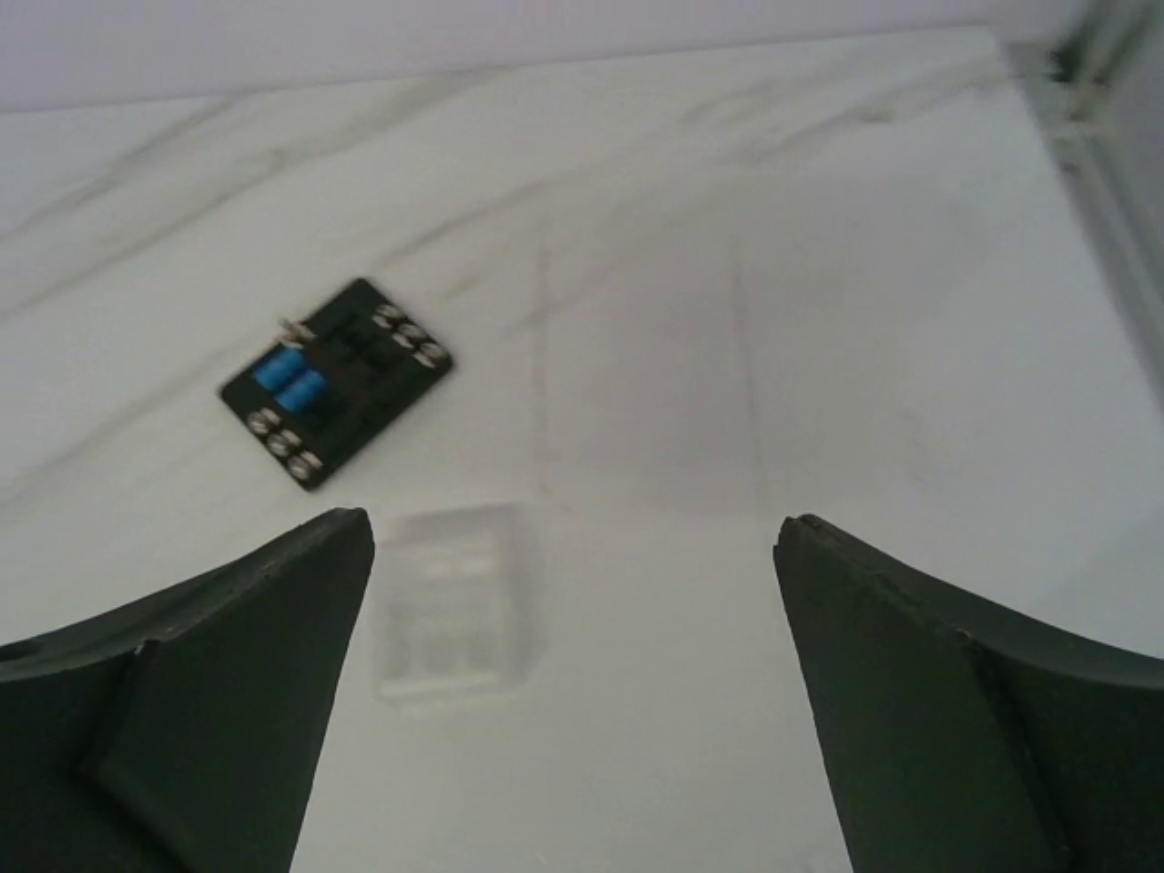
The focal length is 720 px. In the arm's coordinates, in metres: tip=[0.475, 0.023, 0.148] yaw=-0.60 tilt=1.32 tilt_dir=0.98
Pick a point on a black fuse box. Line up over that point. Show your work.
Black fuse box: pixel (346, 368)
Going straight down, the gripper lands at: (592, 639)
Error right in the picture ≈ -0.104 m
Error up in the picture ≈ 0.112 m
Picture right, in the arm's axes = (cos(yaw), sin(yaw)) = (cos(-0.60), sin(-0.60)) = (0.825, -0.565)
Picture up, in the arm's axes = (-sin(yaw), cos(yaw)) = (0.565, 0.825)
Move = error right × picture right + error up × picture up = -0.104 × (0.825, -0.565) + 0.112 × (0.565, 0.825) = (-0.023, 0.151) m
New position = tip + move = (0.475, 0.023) + (-0.023, 0.151) = (0.452, 0.174) m
Distance to move = √((-0.023)² + 0.151²) = 0.153 m
Lined up before the move (within 0.02 m)? 0.153 ≥ 0.02, so no
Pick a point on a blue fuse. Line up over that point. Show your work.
Blue fuse: pixel (297, 399)
Going straight down, the gripper lands at: (592, 639)
Error right in the picture ≈ -0.125 m
Error up in the picture ≈ 0.100 m
Picture right, in the arm's axes = (cos(yaw), sin(yaw)) = (cos(-0.60), sin(-0.60)) = (0.825, -0.565)
Picture up, in the arm's axes = (-sin(yaw), cos(yaw)) = (0.565, 0.825)
Move = error right × picture right + error up × picture up = -0.125 × (0.825, -0.565) + 0.100 × (0.565, 0.825) = (-0.047, 0.153) m
New position = tip + move = (0.475, 0.023) + (-0.047, 0.153) = (0.428, 0.176) m
Distance to move = √((-0.047)² + 0.153²) = 0.160 m
Lined up before the move (within 0.02 m)? 0.160 ≥ 0.02, so no
